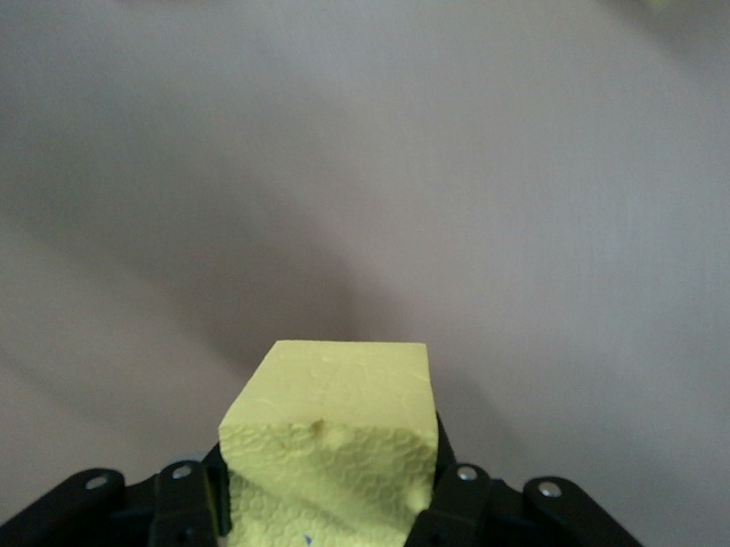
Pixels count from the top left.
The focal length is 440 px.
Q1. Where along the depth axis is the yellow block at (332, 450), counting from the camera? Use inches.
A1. 4.4 inches

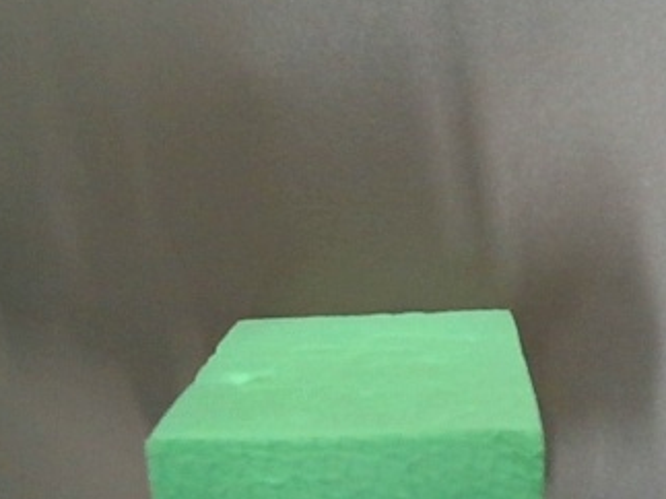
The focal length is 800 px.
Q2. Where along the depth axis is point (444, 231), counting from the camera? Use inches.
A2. 6.8 inches

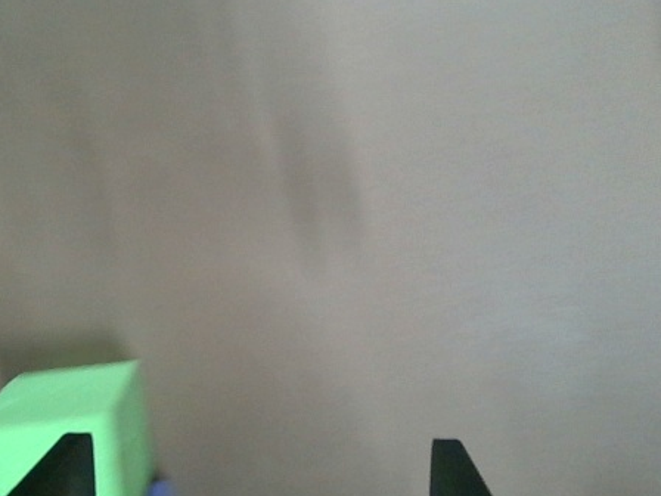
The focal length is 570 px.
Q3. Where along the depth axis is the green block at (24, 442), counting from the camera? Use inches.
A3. 8.8 inches

